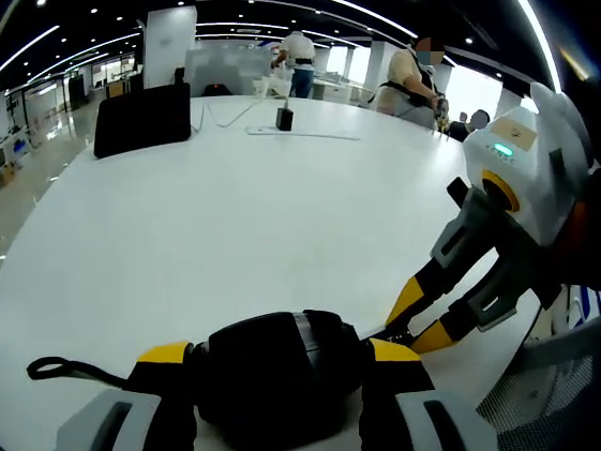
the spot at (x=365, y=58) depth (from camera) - 485.9 centimeters
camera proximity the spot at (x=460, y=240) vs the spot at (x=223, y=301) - the spot at (x=460, y=240)
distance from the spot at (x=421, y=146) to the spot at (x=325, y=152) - 53.9 centimeters
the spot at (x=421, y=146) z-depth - 75.8 centimeters
